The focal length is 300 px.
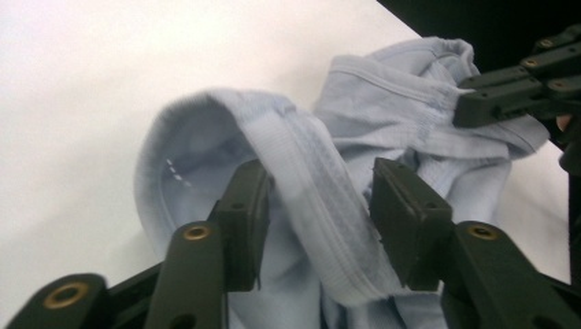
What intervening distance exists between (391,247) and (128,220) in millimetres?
127

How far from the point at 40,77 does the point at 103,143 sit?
0.182ft

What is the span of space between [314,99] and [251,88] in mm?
57

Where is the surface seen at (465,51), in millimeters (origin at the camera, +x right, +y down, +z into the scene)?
(117, -76, 198)

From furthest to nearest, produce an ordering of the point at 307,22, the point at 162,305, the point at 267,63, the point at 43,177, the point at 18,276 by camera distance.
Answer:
1. the point at 307,22
2. the point at 267,63
3. the point at 43,177
4. the point at 18,276
5. the point at 162,305

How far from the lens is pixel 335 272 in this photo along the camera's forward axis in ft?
0.32

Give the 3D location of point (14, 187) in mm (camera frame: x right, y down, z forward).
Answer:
(-128, 10, 136)

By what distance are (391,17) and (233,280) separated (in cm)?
45.9

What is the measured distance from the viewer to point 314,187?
9.7 centimetres

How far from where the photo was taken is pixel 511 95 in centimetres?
16.0

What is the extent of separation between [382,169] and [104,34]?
0.21 metres

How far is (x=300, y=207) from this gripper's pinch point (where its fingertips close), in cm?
2.0

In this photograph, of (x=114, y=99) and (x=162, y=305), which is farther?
(x=114, y=99)

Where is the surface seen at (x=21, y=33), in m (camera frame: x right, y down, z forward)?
(-0.163, -0.080, 0.180)

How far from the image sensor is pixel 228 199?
0.251ft

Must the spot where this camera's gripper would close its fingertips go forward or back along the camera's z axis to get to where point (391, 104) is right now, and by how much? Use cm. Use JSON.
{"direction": "forward", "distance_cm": 6.8}

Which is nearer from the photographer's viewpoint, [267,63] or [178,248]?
[178,248]

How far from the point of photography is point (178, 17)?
0.806ft

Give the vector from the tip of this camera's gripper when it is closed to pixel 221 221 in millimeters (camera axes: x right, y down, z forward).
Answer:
(-26, 6, -42)

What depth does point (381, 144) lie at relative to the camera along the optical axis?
0.17 m

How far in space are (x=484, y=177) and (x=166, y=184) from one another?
0.597 feet

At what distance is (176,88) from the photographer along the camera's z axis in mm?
205

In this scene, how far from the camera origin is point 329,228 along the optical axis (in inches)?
3.80

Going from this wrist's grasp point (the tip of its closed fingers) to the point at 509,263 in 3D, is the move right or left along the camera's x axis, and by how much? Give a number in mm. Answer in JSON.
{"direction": "right", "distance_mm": 33}

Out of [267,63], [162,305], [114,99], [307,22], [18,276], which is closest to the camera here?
[162,305]

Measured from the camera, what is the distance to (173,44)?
226 mm
